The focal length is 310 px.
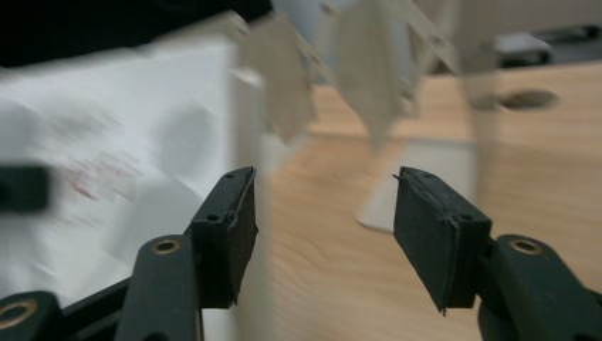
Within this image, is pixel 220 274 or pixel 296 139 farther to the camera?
pixel 296 139

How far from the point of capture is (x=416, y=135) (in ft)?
1.095

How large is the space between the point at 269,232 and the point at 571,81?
0.349 metres

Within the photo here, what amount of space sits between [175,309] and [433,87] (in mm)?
441

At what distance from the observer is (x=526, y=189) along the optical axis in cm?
22.8

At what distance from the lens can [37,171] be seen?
143 mm

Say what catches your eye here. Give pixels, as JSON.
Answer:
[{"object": "blurred book", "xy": [128, 142]}]

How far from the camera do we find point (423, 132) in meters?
0.334

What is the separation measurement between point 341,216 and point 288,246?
0.172 feet

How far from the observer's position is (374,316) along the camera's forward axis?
0.190 metres

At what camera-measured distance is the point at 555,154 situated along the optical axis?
0.246 metres

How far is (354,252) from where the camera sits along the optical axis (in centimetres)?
23.5

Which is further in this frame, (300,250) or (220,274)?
(300,250)

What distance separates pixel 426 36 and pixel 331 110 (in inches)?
8.24

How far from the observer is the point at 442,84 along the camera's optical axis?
1.371ft

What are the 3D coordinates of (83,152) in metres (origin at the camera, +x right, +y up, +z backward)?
(-0.109, 0.009, -0.154)

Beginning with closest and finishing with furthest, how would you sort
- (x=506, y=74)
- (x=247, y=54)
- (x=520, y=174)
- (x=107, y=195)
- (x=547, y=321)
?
1. (x=547, y=321)
2. (x=107, y=195)
3. (x=520, y=174)
4. (x=247, y=54)
5. (x=506, y=74)

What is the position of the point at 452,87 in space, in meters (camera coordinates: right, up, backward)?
(0.198, 0.108, -0.401)
